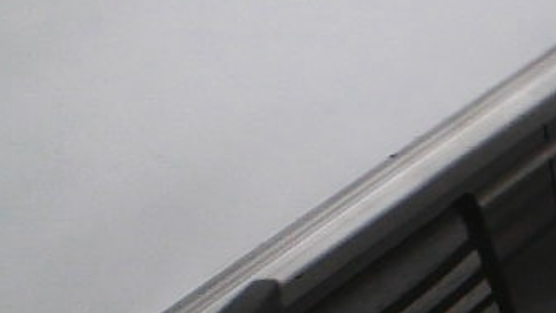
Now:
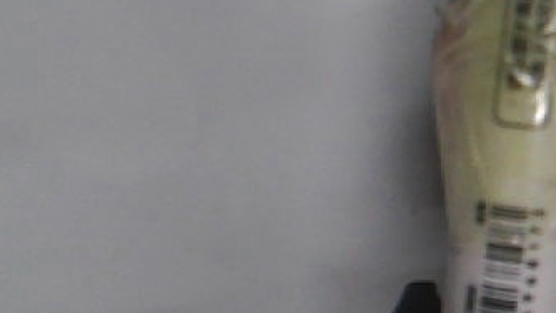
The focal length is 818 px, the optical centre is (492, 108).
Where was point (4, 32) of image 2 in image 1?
out of view
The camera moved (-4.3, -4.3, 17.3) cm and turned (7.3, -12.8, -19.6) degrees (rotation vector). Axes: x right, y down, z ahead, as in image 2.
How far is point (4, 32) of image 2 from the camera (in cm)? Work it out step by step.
Match in image 1: out of view, so can't triangulate
Estimated depth ≈ 11.8 cm
